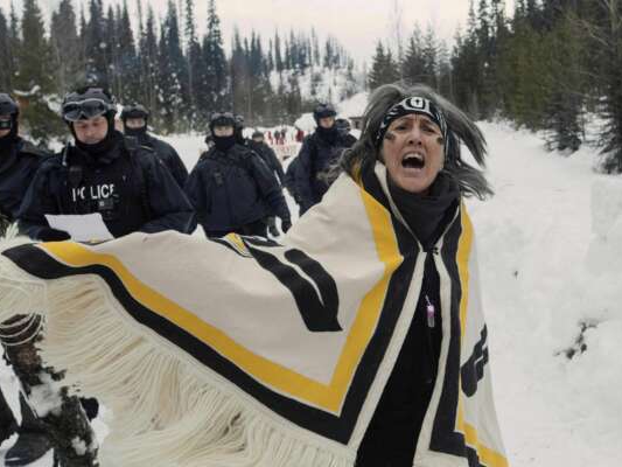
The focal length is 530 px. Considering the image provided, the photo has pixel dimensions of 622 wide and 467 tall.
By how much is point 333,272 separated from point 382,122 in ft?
2.32

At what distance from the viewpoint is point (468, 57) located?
184ft

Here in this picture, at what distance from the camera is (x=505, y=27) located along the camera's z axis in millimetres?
50748

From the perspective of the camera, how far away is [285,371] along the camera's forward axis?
1.58 metres

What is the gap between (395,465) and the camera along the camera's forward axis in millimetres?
1702

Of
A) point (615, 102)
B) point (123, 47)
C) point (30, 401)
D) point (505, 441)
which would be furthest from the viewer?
point (123, 47)

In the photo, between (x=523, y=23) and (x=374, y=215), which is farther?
(x=523, y=23)

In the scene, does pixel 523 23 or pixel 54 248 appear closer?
pixel 54 248

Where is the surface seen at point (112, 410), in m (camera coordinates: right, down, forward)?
(-0.60, 0.54, 1.58)

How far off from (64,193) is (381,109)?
2.02 metres

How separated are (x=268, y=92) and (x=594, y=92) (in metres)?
62.1

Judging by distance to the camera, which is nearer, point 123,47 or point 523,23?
point 523,23

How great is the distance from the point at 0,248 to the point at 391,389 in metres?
1.23

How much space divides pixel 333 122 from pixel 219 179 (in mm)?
1981

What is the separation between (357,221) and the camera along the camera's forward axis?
1.82 meters

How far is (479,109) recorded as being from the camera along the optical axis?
2114 inches

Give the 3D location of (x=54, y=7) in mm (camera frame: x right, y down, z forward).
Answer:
(-26670, -23469, 54068)

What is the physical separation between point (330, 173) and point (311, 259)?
2.27 feet

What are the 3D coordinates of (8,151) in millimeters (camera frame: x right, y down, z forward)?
(-2006, -546, 3442)

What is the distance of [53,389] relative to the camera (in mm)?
2079

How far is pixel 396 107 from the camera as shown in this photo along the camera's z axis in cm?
201

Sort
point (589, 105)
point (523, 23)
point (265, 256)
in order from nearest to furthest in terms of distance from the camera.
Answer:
point (265, 256) < point (589, 105) < point (523, 23)

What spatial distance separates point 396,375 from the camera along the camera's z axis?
1739 mm
